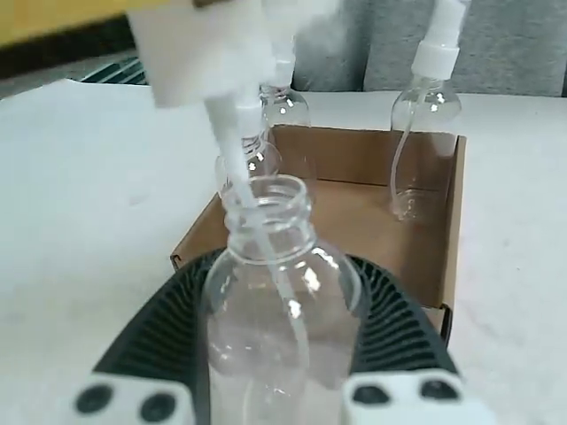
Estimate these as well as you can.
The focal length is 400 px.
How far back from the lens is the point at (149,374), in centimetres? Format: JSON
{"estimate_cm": 8.4}

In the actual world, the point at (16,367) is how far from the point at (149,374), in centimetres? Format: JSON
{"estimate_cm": 25.5}

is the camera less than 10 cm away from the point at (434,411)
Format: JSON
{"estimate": true}

